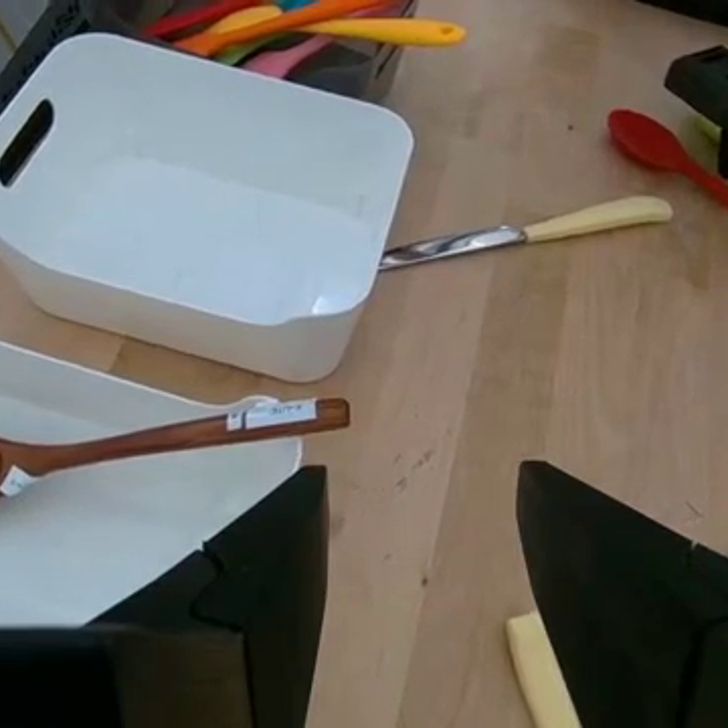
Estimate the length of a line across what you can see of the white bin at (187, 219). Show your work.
True span ~ 15.0 cm
Edge pixels: (136, 336), (211, 63)
Span in the image = sqrt((211 - 136)**2 + (336 - 63)**2) = 283 px
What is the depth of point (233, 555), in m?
0.073
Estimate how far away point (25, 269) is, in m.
0.310
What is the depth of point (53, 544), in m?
0.295
